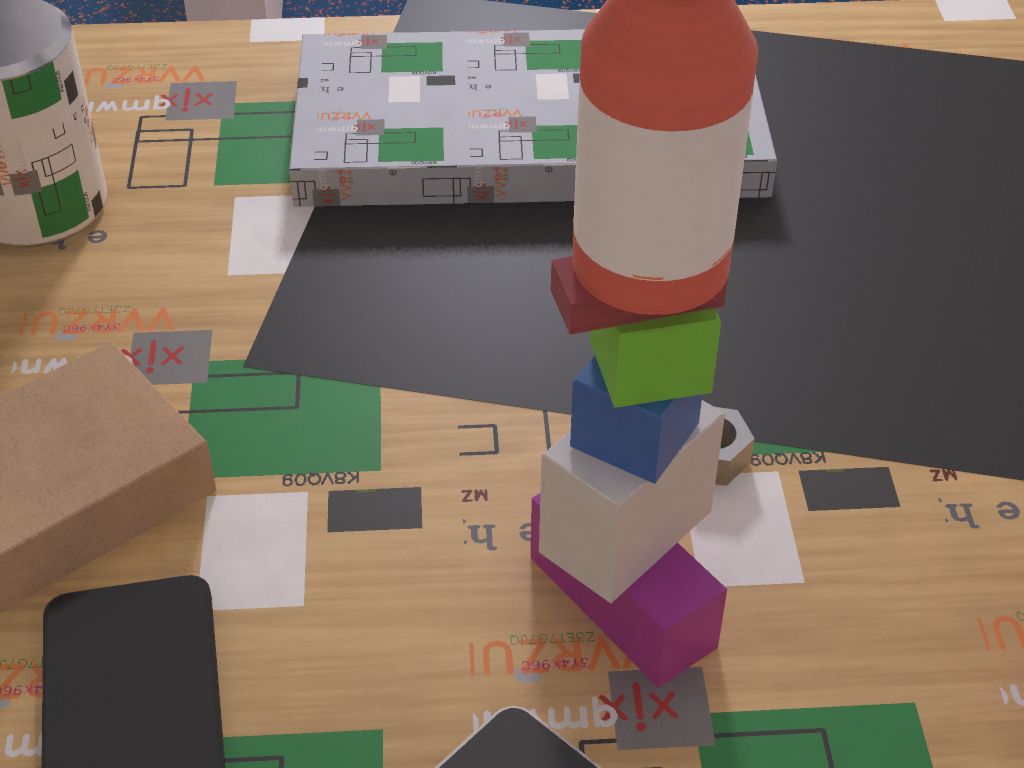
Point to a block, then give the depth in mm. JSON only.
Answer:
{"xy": [623, 508], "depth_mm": 599}

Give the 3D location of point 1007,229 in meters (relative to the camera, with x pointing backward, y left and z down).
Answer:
(-0.861, -0.262, -0.082)

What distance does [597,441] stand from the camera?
60.3cm

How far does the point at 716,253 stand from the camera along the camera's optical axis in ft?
1.740

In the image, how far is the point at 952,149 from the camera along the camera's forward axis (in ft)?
2.985

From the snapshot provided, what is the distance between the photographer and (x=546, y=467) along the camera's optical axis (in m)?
0.615

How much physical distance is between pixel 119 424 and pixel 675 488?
251mm

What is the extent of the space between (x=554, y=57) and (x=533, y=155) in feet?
0.303

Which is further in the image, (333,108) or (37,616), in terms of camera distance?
(333,108)

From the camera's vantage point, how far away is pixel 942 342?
799mm

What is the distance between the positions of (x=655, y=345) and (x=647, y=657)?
153 millimetres

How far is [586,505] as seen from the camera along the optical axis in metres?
0.610

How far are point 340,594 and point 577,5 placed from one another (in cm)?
170.3

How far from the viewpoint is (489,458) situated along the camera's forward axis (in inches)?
29.30

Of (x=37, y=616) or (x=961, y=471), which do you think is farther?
(x=961, y=471)

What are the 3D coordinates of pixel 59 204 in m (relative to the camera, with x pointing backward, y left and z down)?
(-0.832, 0.232, -0.092)

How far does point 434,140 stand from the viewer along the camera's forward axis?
0.871 metres

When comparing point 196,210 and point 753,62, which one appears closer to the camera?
point 753,62
